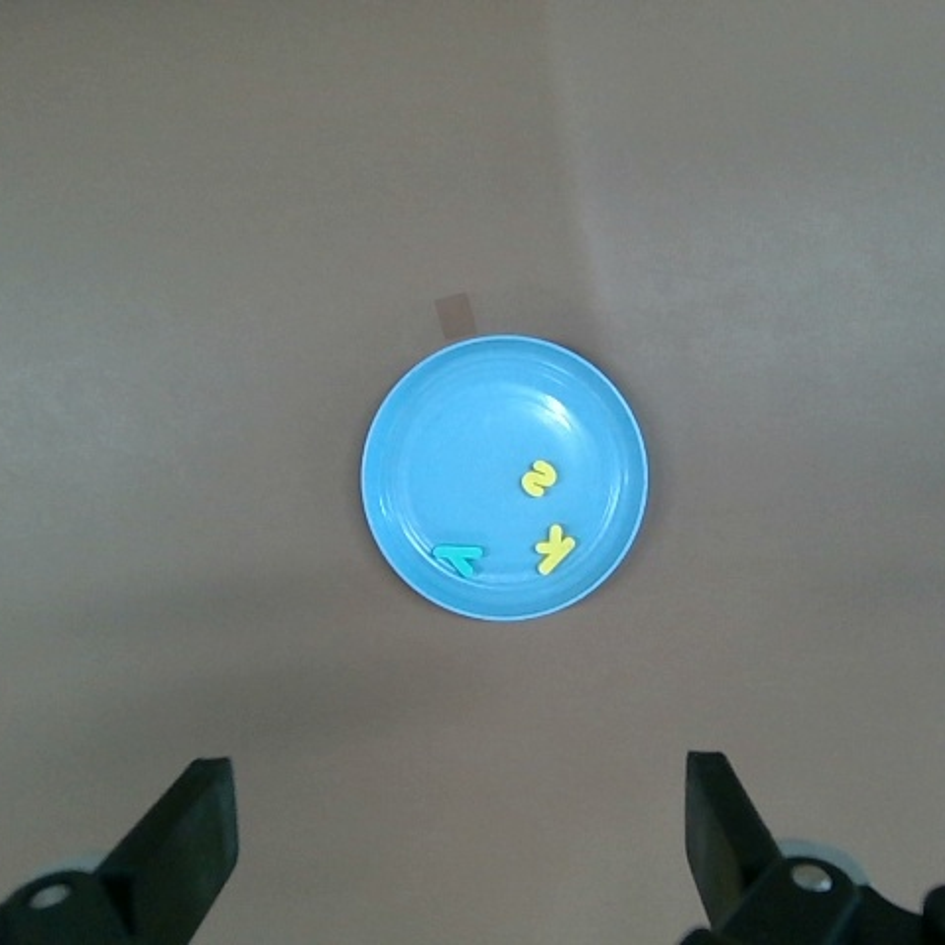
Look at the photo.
The blue plate at pixel (x=495, y=404) — how wide is it in reality? (Unit: centimeters)
19.7

